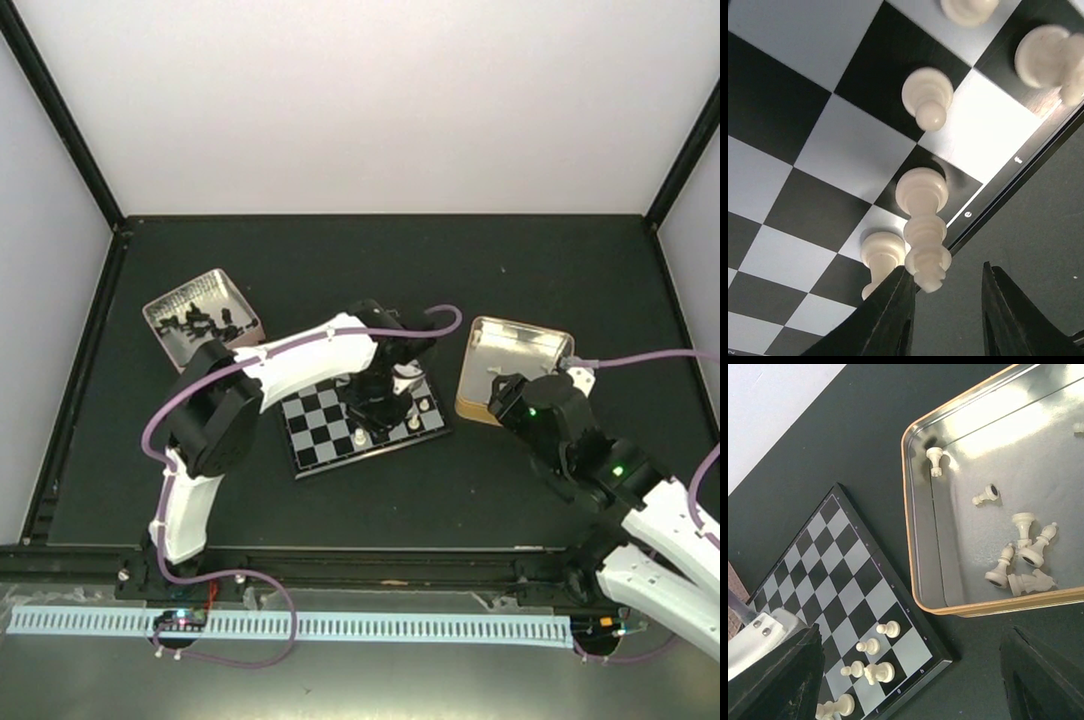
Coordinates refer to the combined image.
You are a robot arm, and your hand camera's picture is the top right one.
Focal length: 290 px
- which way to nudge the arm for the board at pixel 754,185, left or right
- It's left for the board at pixel 754,185.
